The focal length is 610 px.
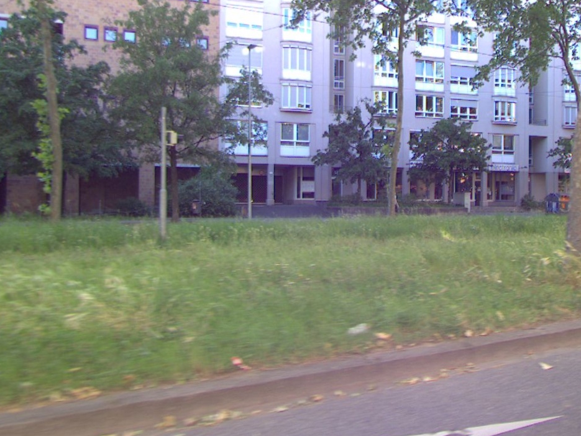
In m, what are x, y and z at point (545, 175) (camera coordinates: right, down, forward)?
(22.34, -3.54, 51.58)

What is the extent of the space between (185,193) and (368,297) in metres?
33.0

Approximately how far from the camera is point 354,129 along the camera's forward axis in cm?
4014

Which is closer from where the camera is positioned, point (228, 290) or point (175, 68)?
point (228, 290)

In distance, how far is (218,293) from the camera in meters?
6.69

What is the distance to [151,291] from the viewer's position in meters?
5.89

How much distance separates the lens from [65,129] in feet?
90.1

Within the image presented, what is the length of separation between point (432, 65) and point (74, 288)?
1791 inches

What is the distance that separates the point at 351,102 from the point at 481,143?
11916 mm

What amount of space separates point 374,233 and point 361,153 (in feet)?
80.9

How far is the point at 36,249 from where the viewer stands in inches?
520

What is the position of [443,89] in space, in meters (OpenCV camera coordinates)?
(12.50, -10.06, 48.41)

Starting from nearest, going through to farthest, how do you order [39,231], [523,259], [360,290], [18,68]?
[360,290] → [523,259] → [39,231] → [18,68]

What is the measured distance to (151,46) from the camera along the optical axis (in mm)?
28367

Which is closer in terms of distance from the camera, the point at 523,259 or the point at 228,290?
the point at 228,290

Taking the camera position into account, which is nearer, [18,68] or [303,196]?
[18,68]

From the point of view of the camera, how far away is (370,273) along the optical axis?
8.27 m

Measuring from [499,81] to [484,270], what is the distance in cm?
4537

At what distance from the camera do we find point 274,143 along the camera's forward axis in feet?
147

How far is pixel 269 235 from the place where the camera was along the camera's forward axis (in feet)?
54.8

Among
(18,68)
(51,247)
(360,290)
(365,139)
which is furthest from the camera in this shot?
(365,139)

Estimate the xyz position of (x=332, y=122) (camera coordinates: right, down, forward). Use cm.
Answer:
(285, -613, 4043)

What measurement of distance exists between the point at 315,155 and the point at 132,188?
14.0 metres
